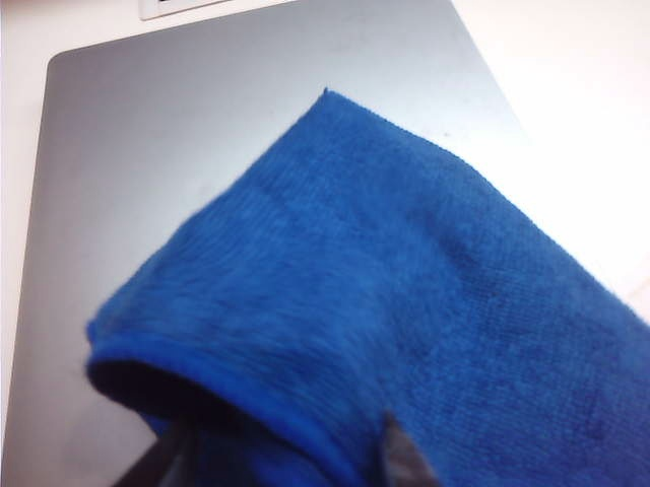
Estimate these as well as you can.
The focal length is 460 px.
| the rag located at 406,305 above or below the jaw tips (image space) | above |
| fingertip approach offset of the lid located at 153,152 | 15 centimeters |
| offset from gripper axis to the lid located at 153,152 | 8 centimeters to the left, 1 centimeter up |
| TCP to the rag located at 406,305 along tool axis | 6 centimeters |
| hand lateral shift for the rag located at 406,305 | 3 centimeters to the right |
